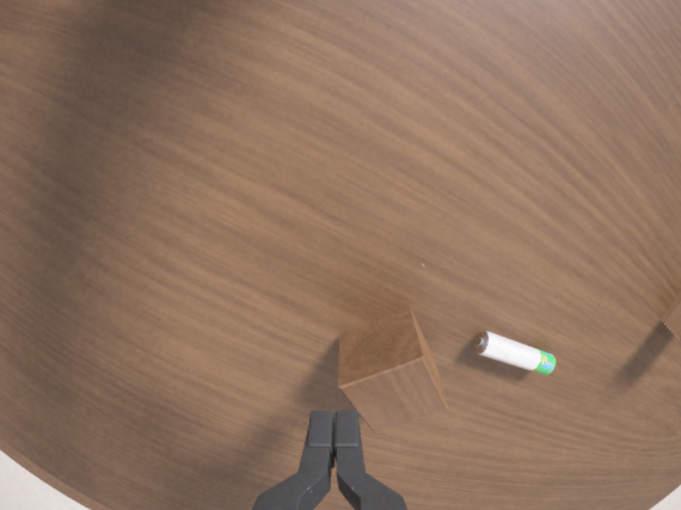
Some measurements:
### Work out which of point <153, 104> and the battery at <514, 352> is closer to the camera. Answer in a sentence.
It looks like point <153, 104> is nearer.

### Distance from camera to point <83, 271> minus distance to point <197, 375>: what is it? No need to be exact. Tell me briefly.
About -2 cm.

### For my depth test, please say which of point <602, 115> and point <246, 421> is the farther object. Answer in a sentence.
Point <246, 421> is the more distant one.

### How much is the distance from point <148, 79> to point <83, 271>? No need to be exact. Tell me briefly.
Looks like 9 cm.

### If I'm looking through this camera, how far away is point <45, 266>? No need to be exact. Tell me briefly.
13 cm from the camera.

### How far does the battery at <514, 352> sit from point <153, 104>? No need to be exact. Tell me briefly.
Estimated: 17 cm.

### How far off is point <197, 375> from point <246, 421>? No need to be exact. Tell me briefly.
roughly 4 cm

